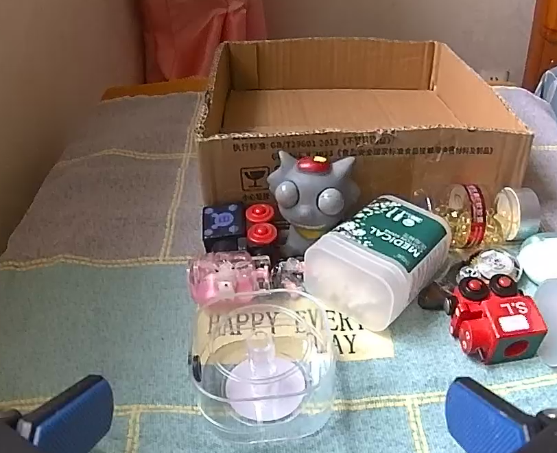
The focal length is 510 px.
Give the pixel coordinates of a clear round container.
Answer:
(261, 383)

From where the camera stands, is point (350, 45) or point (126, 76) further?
point (126, 76)

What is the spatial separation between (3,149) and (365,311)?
405mm

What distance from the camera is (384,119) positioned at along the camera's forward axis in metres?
0.50

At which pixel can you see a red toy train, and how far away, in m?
(495, 316), 0.274 m

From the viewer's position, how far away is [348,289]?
0.991 ft

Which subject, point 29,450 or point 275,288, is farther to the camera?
point 275,288

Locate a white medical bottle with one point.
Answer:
(374, 259)

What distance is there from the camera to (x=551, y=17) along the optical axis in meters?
0.99

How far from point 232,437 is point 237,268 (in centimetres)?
10.5

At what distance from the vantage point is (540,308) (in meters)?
0.28

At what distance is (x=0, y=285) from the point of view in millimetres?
343

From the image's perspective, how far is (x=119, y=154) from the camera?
1.574 ft

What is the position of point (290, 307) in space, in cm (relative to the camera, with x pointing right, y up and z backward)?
(0.8, -5.1, -32.3)

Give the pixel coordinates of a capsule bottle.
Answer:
[481,210]

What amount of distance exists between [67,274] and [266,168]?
16.3 centimetres

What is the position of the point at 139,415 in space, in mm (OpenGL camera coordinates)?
(-76, -103, -260)

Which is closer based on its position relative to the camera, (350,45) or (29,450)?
(29,450)

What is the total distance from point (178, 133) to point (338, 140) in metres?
0.22

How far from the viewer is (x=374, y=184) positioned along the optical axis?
368 mm

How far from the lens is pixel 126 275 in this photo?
351mm
